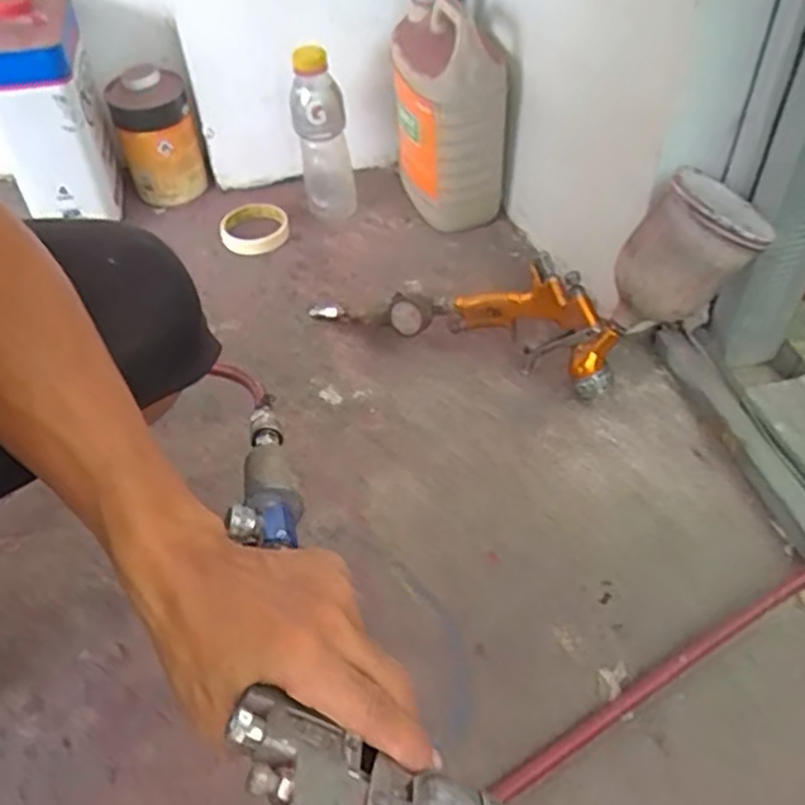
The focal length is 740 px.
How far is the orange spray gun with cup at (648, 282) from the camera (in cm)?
71.1
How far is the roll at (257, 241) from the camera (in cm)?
96.9
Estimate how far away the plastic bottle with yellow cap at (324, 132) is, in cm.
92.3
